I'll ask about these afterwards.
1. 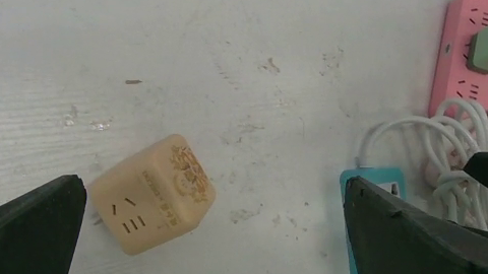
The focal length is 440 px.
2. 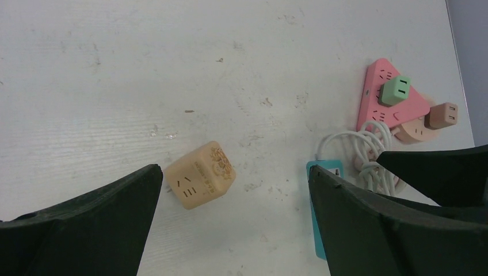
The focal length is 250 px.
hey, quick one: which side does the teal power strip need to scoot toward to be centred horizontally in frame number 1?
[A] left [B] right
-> A
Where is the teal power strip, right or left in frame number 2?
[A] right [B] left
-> A
